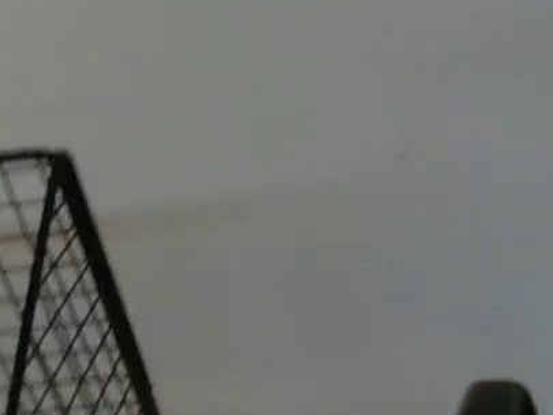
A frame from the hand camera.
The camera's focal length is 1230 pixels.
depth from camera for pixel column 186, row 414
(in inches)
24.3

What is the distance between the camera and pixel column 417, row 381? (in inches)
23.1

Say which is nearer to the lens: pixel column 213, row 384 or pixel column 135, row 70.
pixel column 135, row 70

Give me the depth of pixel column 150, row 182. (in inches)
21.4

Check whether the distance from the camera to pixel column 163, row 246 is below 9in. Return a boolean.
false

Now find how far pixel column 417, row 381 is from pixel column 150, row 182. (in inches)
6.2

